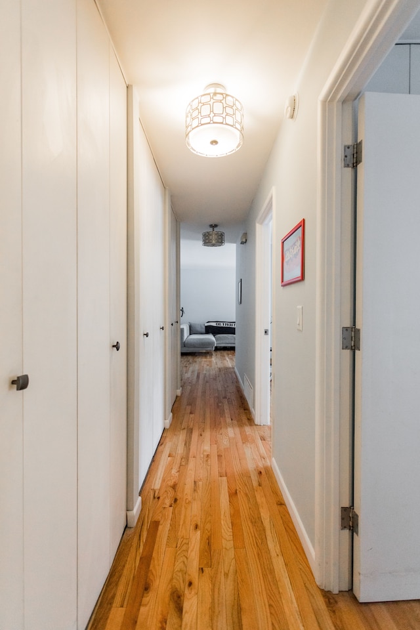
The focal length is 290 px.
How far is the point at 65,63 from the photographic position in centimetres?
87

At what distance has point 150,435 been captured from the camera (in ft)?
7.03

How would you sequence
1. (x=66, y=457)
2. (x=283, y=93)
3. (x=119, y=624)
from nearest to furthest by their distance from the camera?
(x=66, y=457) < (x=119, y=624) < (x=283, y=93)

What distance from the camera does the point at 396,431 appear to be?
1132 mm

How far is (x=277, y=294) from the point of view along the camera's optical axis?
2.04m

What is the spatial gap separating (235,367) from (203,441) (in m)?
2.91

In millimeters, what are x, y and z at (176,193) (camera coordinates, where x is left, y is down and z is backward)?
(358, -1282, -3068)

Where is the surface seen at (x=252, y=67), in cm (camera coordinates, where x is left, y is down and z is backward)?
(-21, -122, -143)

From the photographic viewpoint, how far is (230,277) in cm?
879

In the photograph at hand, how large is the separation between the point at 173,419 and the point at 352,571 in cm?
214

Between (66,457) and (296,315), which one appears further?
(296,315)

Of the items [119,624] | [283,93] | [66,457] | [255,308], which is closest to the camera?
[66,457]

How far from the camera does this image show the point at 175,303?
3699 millimetres

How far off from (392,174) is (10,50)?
123 centimetres

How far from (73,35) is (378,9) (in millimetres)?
911

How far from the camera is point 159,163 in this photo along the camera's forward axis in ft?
7.89

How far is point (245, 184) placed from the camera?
9.27ft

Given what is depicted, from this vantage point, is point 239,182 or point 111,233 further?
point 239,182

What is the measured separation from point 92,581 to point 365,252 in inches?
62.9

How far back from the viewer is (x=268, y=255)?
295 cm

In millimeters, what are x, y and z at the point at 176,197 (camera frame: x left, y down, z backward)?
(369, -1285, -3162)

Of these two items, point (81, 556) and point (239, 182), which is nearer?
point (81, 556)

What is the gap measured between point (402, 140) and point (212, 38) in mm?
918
